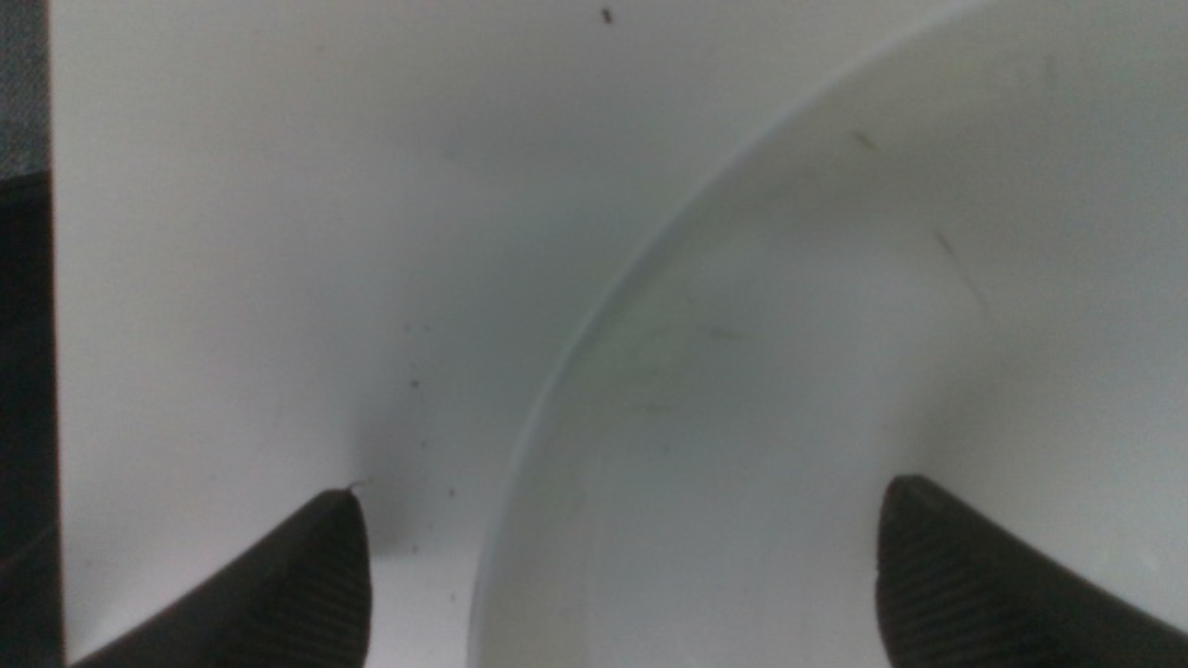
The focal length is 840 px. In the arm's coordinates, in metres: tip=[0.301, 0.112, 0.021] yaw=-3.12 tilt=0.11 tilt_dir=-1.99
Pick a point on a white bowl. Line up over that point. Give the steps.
White bowl: pixel (901, 308)
Where the gripper would land: (623, 503)
Offset right in the picture ≈ 0.042 m
Offset up in the picture ≈ 0.029 m
Picture right, in the arm's axes = (cos(yaw), sin(yaw)) = (cos(-3.12), sin(-3.12)) = (-1.000, -0.022)
Picture up, in the arm's axes = (-sin(yaw), cos(yaw)) = (0.022, -1.000)
Move = offset right × picture right + offset up × picture up = 0.042 × (-1.000, -0.022) + 0.029 × (0.022, -1.000) = (-0.041, -0.030) m
Goal = tip + move = (0.301, 0.112) + (-0.041, -0.030) = (0.260, 0.082) m
Length of the move = √((-0.041)² + (-0.030)²) = 0.051 m
Lined up before moving (within 0.02 m)? 0.051 ≥ 0.02, so no
